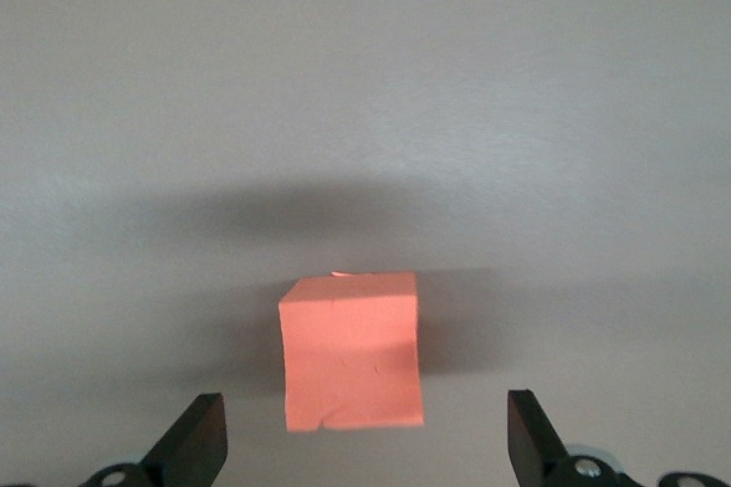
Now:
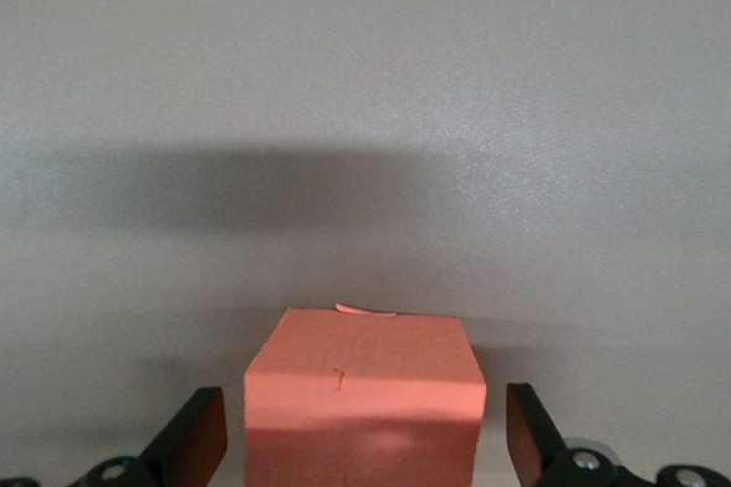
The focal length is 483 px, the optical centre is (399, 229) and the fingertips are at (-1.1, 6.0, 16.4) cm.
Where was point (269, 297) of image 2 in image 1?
[285, 273]
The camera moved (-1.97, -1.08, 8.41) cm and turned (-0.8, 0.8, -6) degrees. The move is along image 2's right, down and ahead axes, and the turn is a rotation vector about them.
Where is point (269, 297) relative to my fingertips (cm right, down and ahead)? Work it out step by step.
Match in image 1: (285, 273)
Lens distortion: small
Corrected for the turn = (285, 273) rotated by (0.8, -0.8, 6) degrees = (274, 254)
Parallax in y = 254 − 297 = -43 px
Pixels from centre = 254 − 229 = 25 px
Depth = (focal length × move down − pixels from centre × move ahead) / parallax = (483 × (-1.08) − 25 × 8.41) / (-43) = (-521.64 − 210.25) / (-43) = -731.89 / (-43) = 17.0 cm
Right of the camera = (x − centre x) × depth / focal length = (269 − 399) × 17.0 / 483 = -4.6 cm
Down from the camera = (y − centre y) × depth / focal length = (297 − 229) × 17.0 / 483 = 2.4 cm
Offset = (right, down, depth) − fingertips = (-4.6, 2.4, 17.0) − (-1.1, 6.0, 16.4) = (-3.5, -3.6, 0.6) cm
Between the fingers? no
